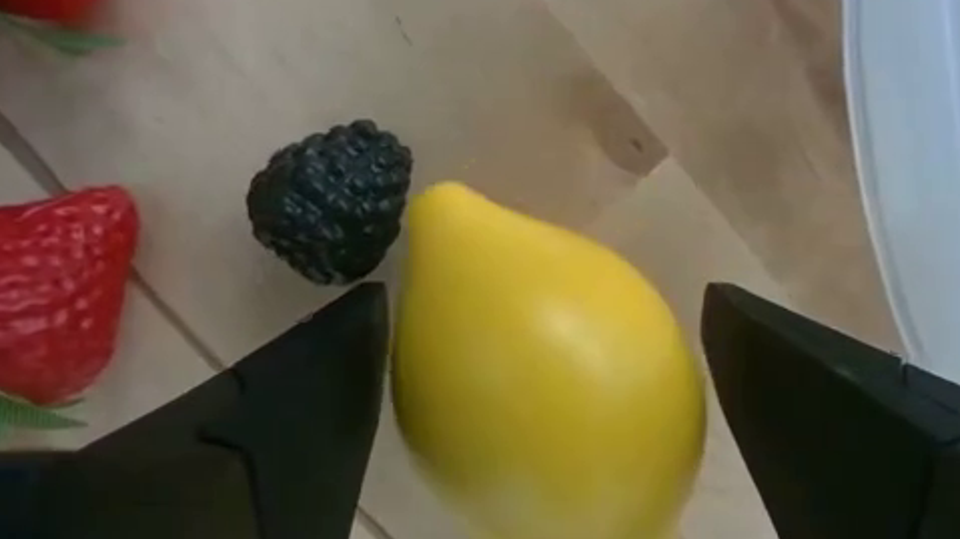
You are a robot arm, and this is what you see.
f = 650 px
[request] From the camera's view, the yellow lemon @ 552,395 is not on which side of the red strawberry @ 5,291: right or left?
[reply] Left
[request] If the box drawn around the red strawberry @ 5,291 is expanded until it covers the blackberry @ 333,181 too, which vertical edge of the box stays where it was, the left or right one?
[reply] Left
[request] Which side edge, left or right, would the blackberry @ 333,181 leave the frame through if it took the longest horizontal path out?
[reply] Right
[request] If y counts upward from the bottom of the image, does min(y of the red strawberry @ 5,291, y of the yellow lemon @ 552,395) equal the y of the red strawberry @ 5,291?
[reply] No
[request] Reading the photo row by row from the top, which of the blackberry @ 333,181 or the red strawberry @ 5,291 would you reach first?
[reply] The blackberry
